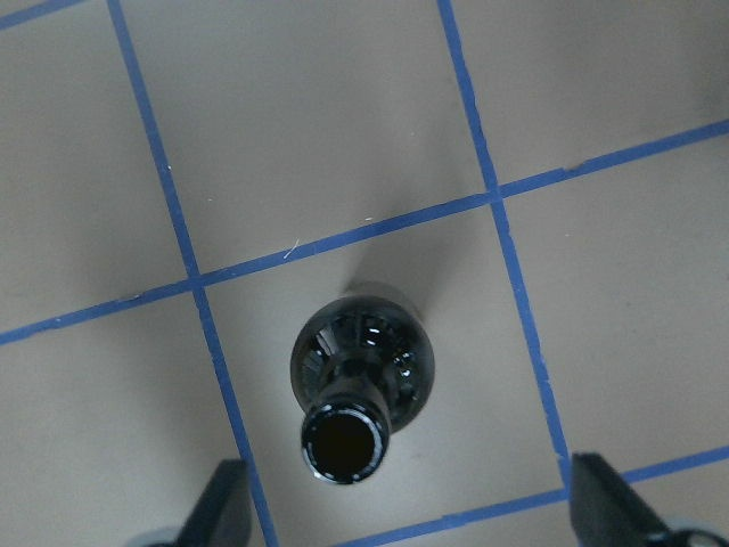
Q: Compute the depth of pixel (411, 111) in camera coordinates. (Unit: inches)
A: 15.6 inches
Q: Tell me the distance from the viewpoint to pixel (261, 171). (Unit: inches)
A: 16.0 inches
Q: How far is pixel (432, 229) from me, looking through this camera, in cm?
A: 40.1 centimeters
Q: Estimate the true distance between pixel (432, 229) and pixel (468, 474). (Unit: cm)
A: 19.3 centimeters
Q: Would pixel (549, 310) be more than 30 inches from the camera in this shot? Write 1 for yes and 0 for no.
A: 0
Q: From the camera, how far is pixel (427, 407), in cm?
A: 41.0 centimeters
